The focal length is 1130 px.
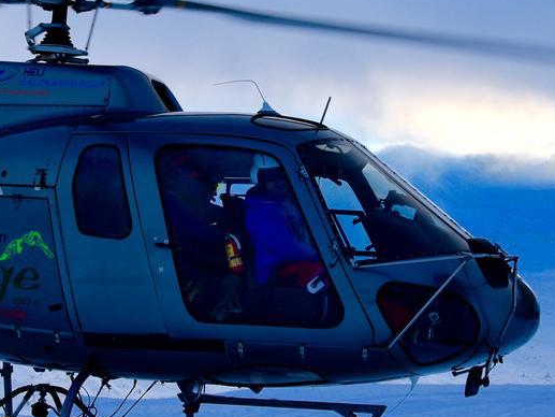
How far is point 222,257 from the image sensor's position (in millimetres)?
7442

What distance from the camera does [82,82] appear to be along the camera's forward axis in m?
8.43

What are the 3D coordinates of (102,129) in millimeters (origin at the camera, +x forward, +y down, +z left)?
(7930, -557, 1234)

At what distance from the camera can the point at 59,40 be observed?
8678 mm

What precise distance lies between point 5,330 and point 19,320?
20 cm

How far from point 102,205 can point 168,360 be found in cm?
114

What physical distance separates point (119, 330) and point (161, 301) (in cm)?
41

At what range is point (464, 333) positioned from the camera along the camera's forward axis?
23.7ft

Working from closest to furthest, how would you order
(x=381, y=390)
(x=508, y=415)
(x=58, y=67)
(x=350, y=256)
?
(x=350, y=256), (x=58, y=67), (x=508, y=415), (x=381, y=390)

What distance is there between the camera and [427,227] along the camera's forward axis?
24.4 feet

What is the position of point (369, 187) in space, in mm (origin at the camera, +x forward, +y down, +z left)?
(7586, -142, -621)

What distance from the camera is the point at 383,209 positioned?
24.5 feet

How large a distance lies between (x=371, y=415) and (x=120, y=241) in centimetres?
208

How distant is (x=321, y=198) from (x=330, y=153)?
45cm

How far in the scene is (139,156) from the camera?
7683 millimetres

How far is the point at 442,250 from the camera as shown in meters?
7.30

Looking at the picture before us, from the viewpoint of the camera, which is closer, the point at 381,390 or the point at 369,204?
the point at 369,204

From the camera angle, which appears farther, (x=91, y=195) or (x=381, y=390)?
(x=381, y=390)

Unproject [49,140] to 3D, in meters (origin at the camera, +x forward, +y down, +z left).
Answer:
(8.07, -0.49, 1.63)

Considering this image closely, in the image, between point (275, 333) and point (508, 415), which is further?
point (508, 415)

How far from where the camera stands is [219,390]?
14.7 metres

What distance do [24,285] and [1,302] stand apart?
0.25 metres

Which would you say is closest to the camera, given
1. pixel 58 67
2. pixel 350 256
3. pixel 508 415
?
pixel 350 256
